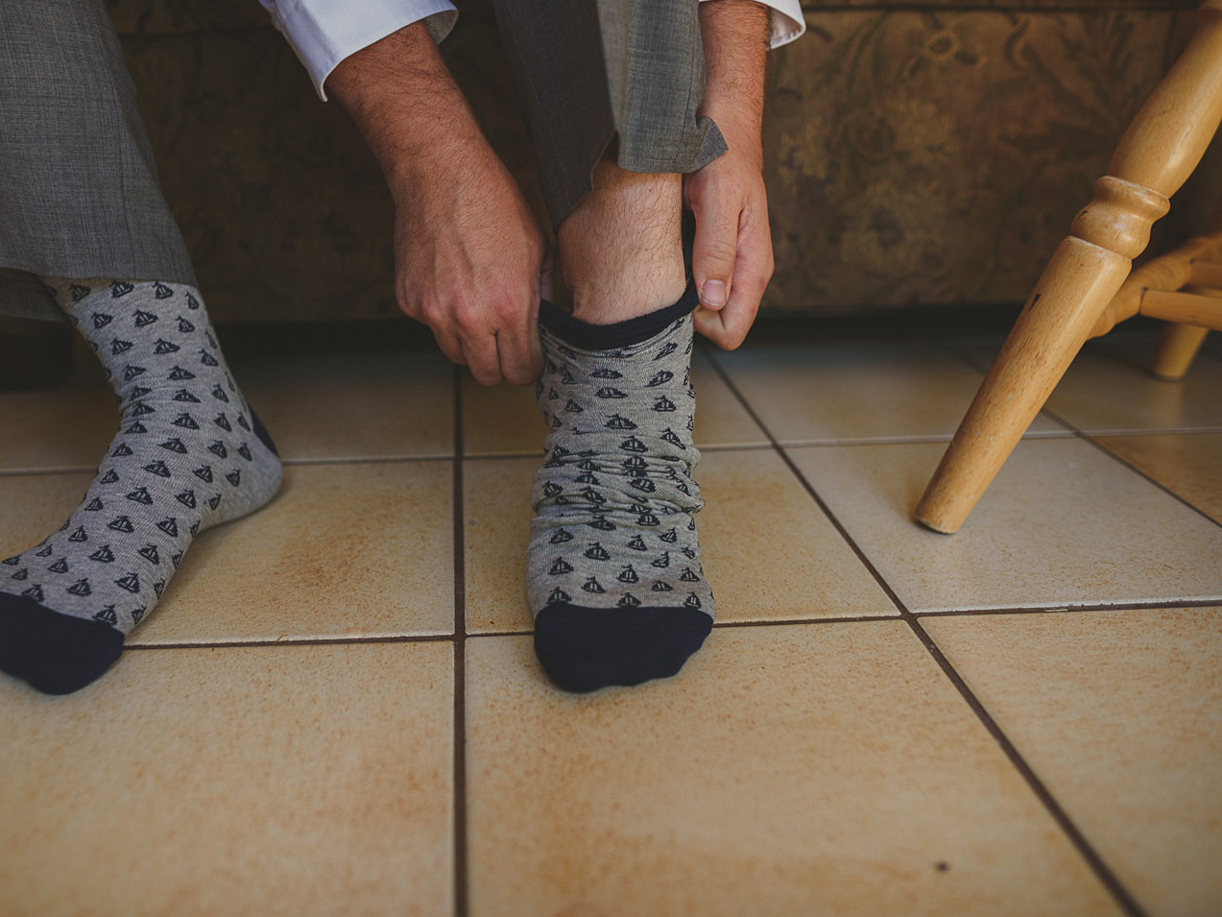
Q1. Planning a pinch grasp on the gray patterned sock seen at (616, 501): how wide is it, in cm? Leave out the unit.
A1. 8.9

